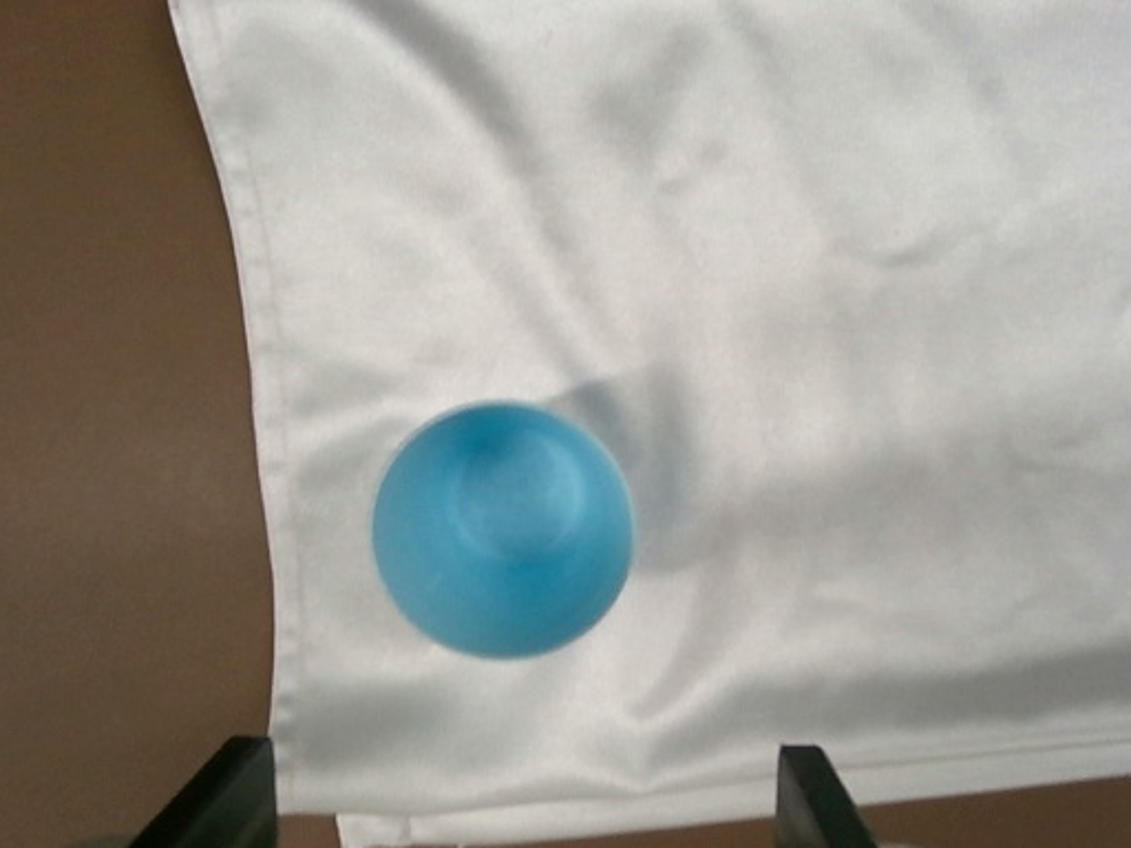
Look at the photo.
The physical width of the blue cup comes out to 3.1 in.
